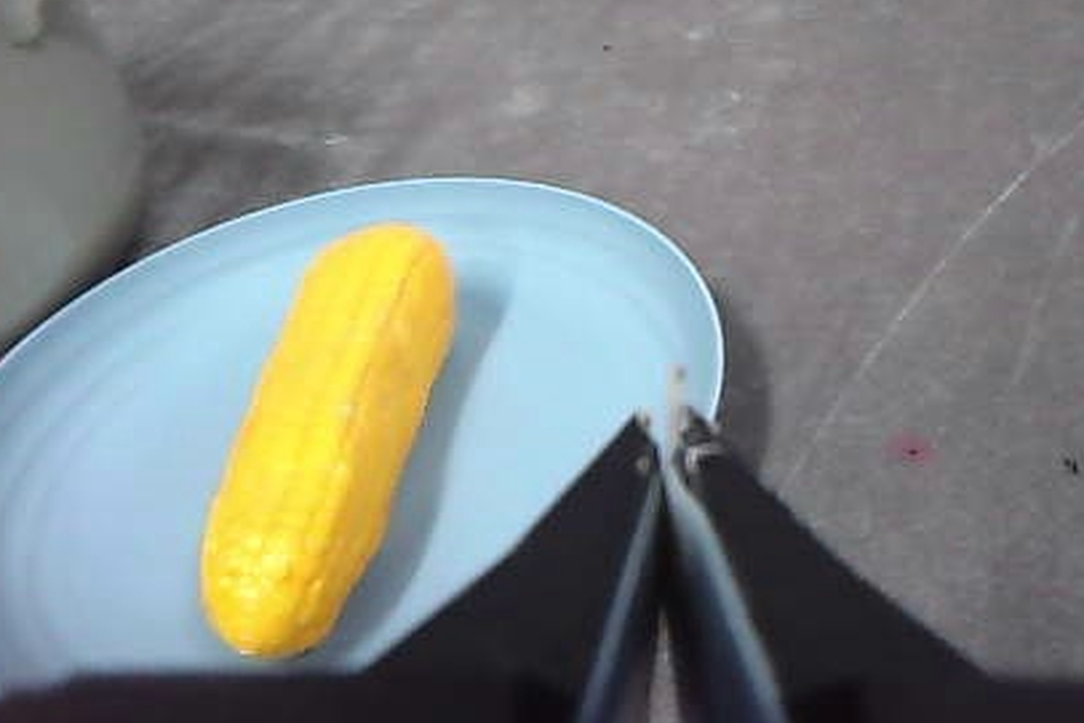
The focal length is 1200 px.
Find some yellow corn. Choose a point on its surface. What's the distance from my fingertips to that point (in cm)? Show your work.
Where the fingertips would meet: pixel (666, 441), depth ≈ 13.4 cm
Yellow corn: pixel (300, 513), depth ≈ 26.0 cm
Ahead = object depth - fingertip depth = 26.0 - 13.4 = 12.6 cm
Right of the fingertips ≈ -7.9 cm
Down from the fingertips ≈ 4.0 cm
Total distance = √(ahead² + right² + down²) = √(12.6² + (-7.9)² + 4.0²) = 15.4 cm
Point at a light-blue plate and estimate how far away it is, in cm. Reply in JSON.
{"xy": [68, 481], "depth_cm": 31.6}
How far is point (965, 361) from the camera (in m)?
0.326
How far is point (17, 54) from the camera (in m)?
0.336
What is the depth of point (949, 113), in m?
0.440
